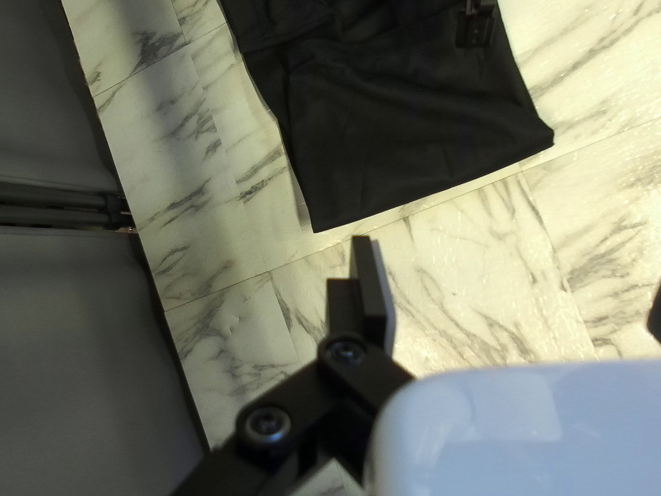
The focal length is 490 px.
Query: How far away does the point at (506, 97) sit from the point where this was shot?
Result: The depth is 0.523 metres.
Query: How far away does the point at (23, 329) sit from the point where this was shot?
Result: The depth is 0.461 metres.
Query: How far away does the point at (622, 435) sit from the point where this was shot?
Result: The depth is 0.067 metres.
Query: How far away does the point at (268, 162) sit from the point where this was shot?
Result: The depth is 0.605 metres.
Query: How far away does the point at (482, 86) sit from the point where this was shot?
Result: The depth is 0.526 metres.
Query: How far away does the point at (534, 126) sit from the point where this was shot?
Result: The depth is 0.515 metres.
